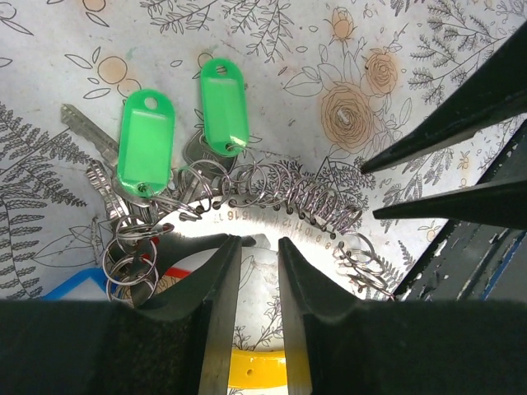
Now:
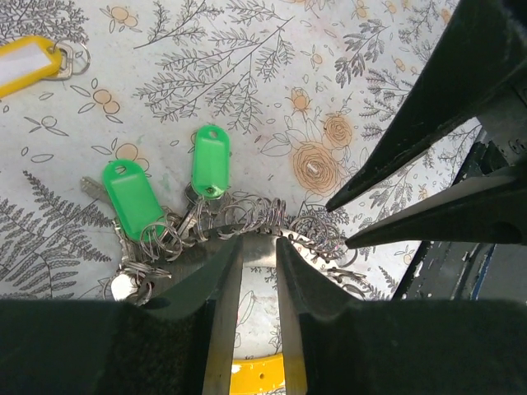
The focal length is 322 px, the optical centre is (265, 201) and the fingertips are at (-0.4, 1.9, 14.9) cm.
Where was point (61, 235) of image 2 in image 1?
[23, 169]
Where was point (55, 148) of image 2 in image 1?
[15, 51]
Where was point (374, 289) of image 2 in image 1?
[388, 265]
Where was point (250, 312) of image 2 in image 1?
[248, 279]
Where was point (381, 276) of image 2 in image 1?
[399, 252]
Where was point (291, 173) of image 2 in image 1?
[318, 120]
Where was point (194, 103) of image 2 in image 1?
[207, 11]
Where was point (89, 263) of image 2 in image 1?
[58, 207]
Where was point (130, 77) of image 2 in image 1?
out of view
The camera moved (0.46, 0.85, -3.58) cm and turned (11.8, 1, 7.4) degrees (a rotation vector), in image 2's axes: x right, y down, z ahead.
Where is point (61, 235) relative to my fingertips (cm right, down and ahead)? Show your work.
Same point in image 1: (23, 169)
Lens distortion: small
Without the rotation = (23, 169) rotated by (-11.8, -1, -7.4) degrees = (14, 268)
Shift in x = 14 - 61 = -47 px
Pixels from centre = 14 - 265 = -251 px
Depth = (focal length * move right - pixels from centre * move ahead) / shift = (322 * 0.46 - (-251) * (-3.58)) / (-47) = (148.12 - 898.58) / (-47) = -750.46 / (-47) = 16.0 cm
Right of the camera ≈ -10.3 cm
Down from the camera ≈ 1.7 cm
From the fingertips = (right, down, depth) - fingertips = (-10.3, 1.7, 16.0) - (-0.4, 1.9, 14.9) = (-9.9, -0.2, 1.1) cm
Between the fingers? no
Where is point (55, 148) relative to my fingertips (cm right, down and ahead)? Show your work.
Same point in image 1: (15, 51)
Lens distortion: small
Without the rotation = (15, 51) rotated by (-11.8, -1, -7.4) degrees = (9, 155)
Shift in x = 9 - 55 = -46 px
Pixels from centre = 9 - 265 = -256 px
Depth = (focal length * move right - pixels from centre * move ahead) / shift = (322 * 0.46 - (-256) * (-3.58)) / (-46) = (148.12 - 916.48) / (-46) = -768.36 / (-46) = 16.7 cm
Right of the camera ≈ -11.1 cm
Down from the camera ≈ -2.8 cm
From the fingertips = (right, down, depth) - fingertips = (-11.1, -2.8, 16.7) - (-0.4, 1.9, 14.9) = (-10.7, -4.7, 1.8) cm
Between the fingers? no
